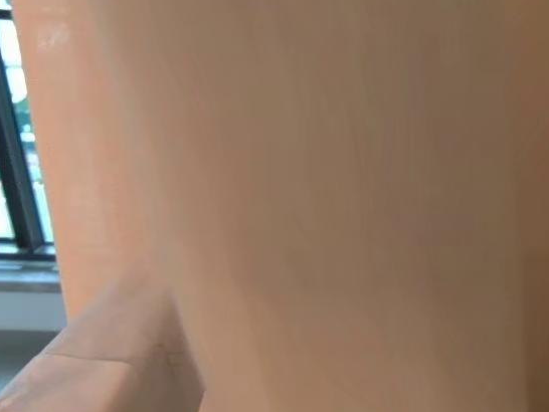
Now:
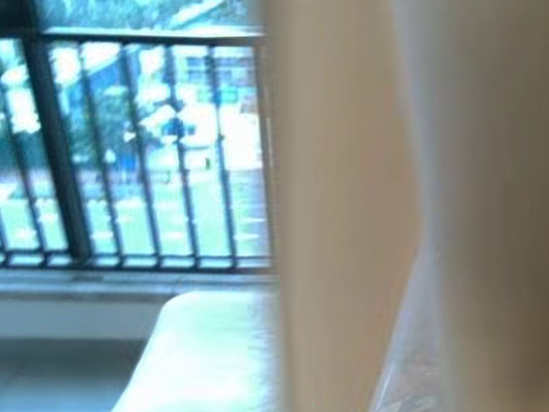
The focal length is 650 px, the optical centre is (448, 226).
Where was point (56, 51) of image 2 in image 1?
[0, 28]
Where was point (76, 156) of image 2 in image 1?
[25, 136]
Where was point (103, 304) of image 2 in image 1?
[51, 295]
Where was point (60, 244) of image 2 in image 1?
[7, 231]
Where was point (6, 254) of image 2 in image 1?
out of view
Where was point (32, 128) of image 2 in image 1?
out of view
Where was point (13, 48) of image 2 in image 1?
out of view
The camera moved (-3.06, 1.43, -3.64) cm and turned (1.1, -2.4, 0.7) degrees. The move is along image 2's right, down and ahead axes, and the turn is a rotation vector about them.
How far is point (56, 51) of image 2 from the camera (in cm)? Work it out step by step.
Same point in image 1: (0, 28)
Lens distortion: too large to triangulate
Depth ≈ 184.8 cm
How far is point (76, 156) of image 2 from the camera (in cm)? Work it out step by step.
Same point in image 1: (25, 136)
Lens distortion: too large to triangulate
Depth ≈ 200.7 cm
